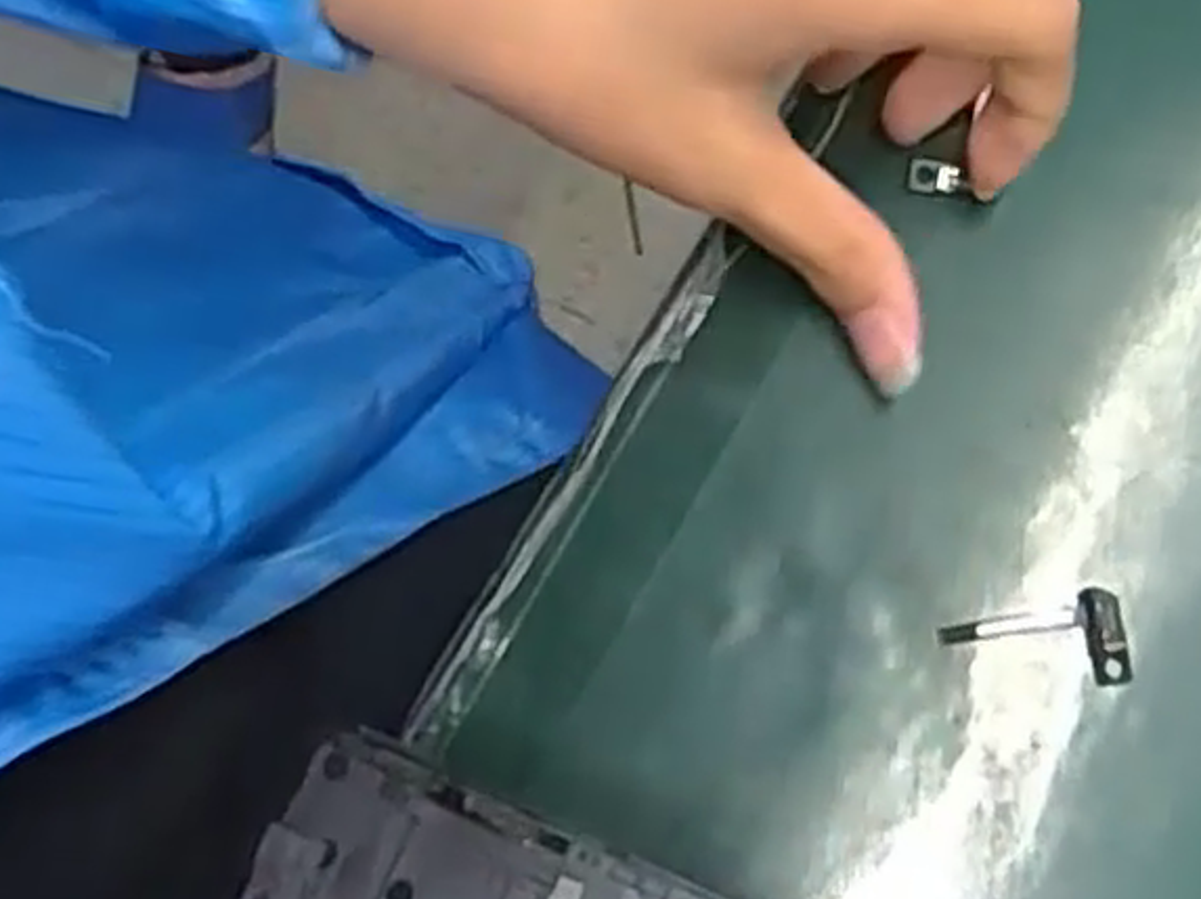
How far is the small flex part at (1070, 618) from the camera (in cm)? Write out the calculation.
Edges: (936, 630), (1132, 681)
True size ≈ 3.9 cm
Apparent size = √((1132 − 936)² + (681 − 630)²) = 203 px
Focal length ≈ 1450 px
Distance from the camera = focal length × true size ÷ apparent size = 1450 × 3.9 ÷ 203 = 27.9 cm
